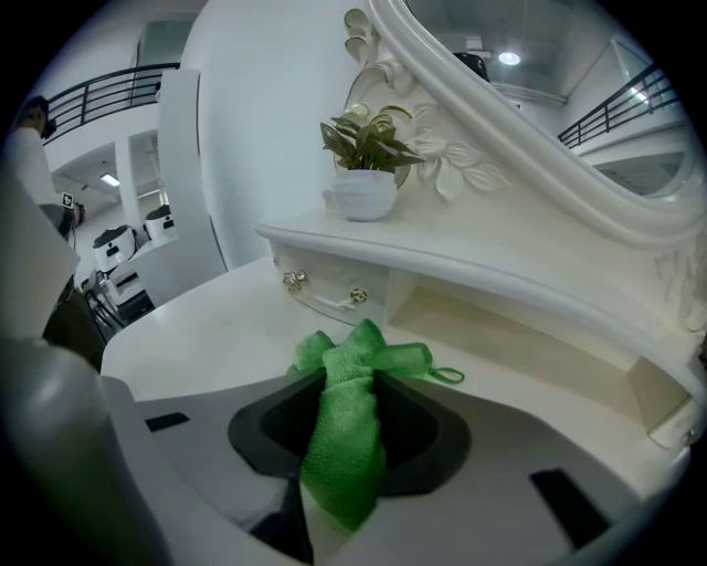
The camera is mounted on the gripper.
Give a pixel on the tabletop, and its distance along the optical axis in millimeters. It may not be in the frame, in which case answer "null". (200, 332), 151 millimetres
Checking: how far is the cloth at (351, 426) from point (240, 243) (millimeters)? Roughly is fine. Tell me briefly. It may not be in the frame, in which case answer "null". Approximately 861 millimetres.
